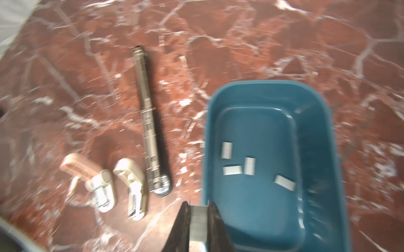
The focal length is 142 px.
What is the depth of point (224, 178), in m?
0.242
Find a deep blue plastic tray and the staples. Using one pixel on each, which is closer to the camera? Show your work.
Deep blue plastic tray: pixel (258, 82), depth ≈ 20.8 cm
Staples: pixel (250, 166), depth ≈ 23.7 cm
Comparison: 20.8 < 23.7
Closer to the camera: deep blue plastic tray
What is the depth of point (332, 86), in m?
0.259
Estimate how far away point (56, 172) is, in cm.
29.5
